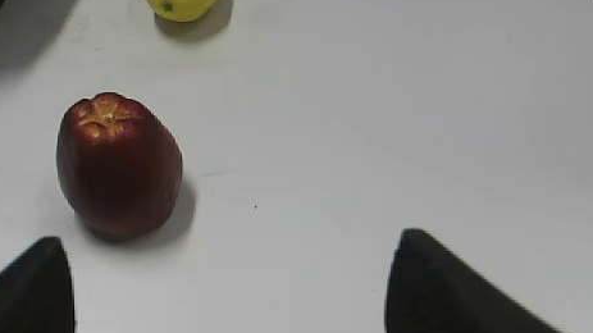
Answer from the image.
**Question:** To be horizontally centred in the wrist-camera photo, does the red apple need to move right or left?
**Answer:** right

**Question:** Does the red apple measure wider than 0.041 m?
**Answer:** yes

